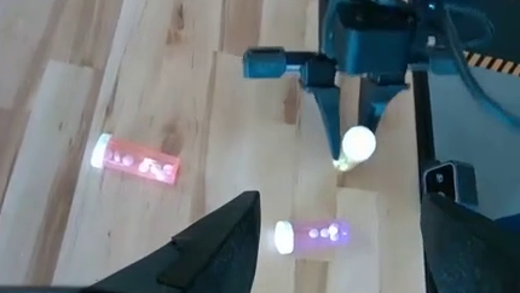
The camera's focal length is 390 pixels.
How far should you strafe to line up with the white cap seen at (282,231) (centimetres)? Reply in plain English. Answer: Centering the tool tip on the white cap seen at (282,231) calls for a sideways translation of 3.8 cm to the left.
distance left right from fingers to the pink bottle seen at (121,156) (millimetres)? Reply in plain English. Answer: Measured left/right from the fingertips, the pink bottle seen at (121,156) sits 166 mm to the left.
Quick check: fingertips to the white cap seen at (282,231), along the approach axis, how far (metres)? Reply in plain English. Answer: In the pointing direction, the distance still to close between the jaws and the white cap seen at (282,231) is 0.198 m.
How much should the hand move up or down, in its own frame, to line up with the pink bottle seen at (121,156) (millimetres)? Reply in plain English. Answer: The up/down offset of the pink bottle seen at (121,156) from the tool axis, in the gripper's frame, is 62 mm down.
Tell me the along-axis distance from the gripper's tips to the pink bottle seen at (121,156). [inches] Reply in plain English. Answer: Counting only the direction the gripper points, the pink bottle seen at (121,156) is ahead of the jaw tips by 7.7 in.
